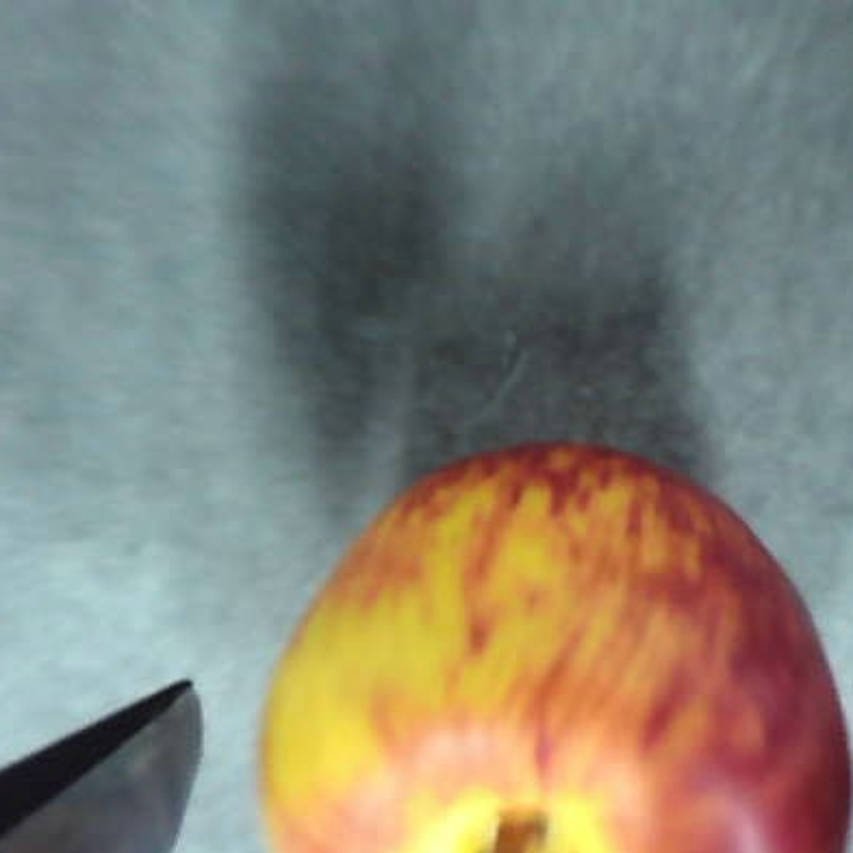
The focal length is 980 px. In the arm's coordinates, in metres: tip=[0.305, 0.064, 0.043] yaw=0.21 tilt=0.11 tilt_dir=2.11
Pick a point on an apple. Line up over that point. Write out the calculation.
Apple: pixel (556, 728)
Spot straight below the gripper: (550, 706)
Error right in the picture ≈ 0.001 m
Error up in the picture ≈ 0.016 m, after correcting for the viewing angle (in raw pixels, the point is below the landing spot)
Picture right, in the arm's axes = (cos(yaw), sin(yaw)) = (cos(0.21), sin(0.21)) = (0.978, 0.208)
Picture up, in the arm's axes = (-sin(yaw), cos(yaw)) = (-0.208, 0.978)
Move = error right × picture right + error up × picture up = 0.001 × (0.978, 0.208) + 0.016 × (-0.208, 0.978) = (-0.002, 0.016) m
New position = tip + move = (0.305, 0.064) + (-0.002, 0.016) = (0.303, 0.080) m
Distance to move = √((-0.002)² + 0.016²) = 0.016 m
Lined up to begin with (within 0.02 m)? 0.016 < 0.02, so yes
